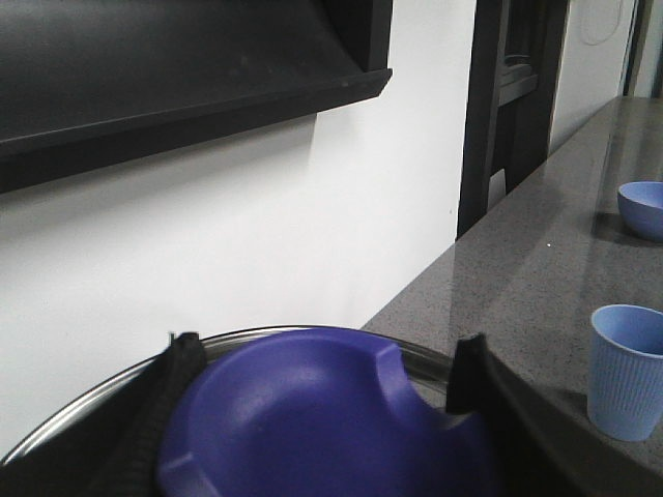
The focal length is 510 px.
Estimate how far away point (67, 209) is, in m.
0.286
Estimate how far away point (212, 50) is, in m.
0.293
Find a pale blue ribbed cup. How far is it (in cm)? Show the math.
Location: (625, 392)
Edges: (625, 304), (625, 440)
Span in pixels = 440 - 304 = 136 px
Real span: about 12.1 cm
Distance from the camera = focal length * real span / span in pixels = 510 * 12.1 / 136 = 45.4 cm
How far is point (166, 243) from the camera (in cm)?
34.9
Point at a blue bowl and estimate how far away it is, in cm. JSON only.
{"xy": [640, 197], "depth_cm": 88.8}
